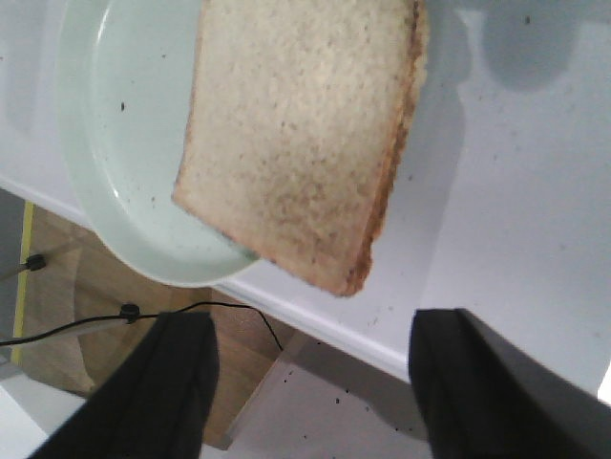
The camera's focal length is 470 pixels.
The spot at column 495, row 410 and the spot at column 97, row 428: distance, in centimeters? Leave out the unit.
6.4
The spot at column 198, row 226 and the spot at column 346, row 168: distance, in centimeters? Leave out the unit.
10.0
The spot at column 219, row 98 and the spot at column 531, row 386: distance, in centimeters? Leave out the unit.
17.2
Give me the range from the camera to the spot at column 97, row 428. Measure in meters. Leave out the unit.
0.071
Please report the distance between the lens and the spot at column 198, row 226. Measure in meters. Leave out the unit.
0.233
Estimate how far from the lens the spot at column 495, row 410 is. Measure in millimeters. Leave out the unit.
80
